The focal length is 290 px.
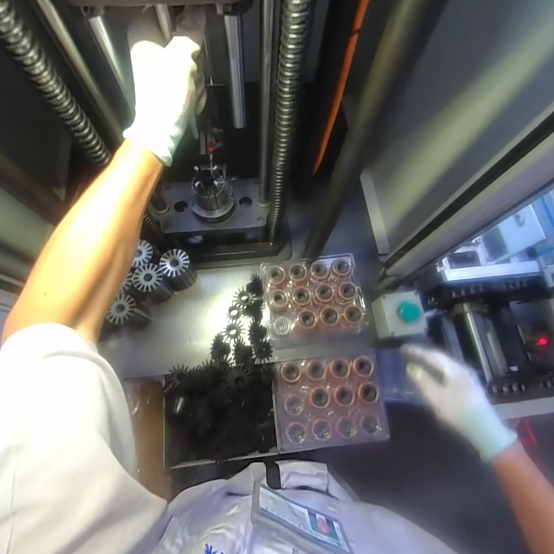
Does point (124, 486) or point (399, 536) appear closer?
point (124, 486)

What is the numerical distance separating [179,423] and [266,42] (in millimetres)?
579

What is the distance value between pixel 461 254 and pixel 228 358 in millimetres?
570

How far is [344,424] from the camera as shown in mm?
535

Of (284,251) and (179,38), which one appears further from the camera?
(284,251)

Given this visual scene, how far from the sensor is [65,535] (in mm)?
155

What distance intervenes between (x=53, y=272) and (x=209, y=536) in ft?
0.78

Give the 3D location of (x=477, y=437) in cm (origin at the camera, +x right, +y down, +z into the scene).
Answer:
(26.2, 21.0, 38.3)

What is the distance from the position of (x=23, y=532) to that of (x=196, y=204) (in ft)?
1.48

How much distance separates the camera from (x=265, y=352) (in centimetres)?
56.3

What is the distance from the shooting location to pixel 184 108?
11.31 inches

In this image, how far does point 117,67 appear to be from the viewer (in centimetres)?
29.0

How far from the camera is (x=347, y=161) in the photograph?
34.3 centimetres

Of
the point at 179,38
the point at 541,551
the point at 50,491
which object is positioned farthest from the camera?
the point at 541,551

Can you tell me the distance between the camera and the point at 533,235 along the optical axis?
2.838 ft

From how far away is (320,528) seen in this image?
27.8 centimetres

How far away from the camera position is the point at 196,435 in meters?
0.52

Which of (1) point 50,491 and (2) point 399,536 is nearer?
(1) point 50,491

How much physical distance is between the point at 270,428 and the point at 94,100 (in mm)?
580

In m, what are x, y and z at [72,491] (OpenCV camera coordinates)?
(-0.121, 0.127, 0.168)

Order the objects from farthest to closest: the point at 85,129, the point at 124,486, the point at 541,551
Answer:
the point at 541,551, the point at 85,129, the point at 124,486

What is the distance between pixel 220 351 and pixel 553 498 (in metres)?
0.50

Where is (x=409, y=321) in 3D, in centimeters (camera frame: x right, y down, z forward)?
(24.9, 8.5, 55.0)
